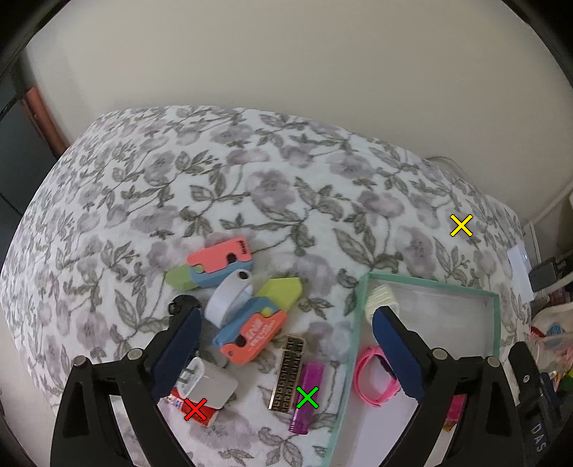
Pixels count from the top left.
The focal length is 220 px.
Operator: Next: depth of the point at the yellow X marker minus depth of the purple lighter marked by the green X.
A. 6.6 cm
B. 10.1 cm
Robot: B
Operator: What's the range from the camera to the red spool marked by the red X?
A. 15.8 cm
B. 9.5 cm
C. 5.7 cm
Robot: A
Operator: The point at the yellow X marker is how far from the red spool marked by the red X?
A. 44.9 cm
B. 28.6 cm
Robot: A
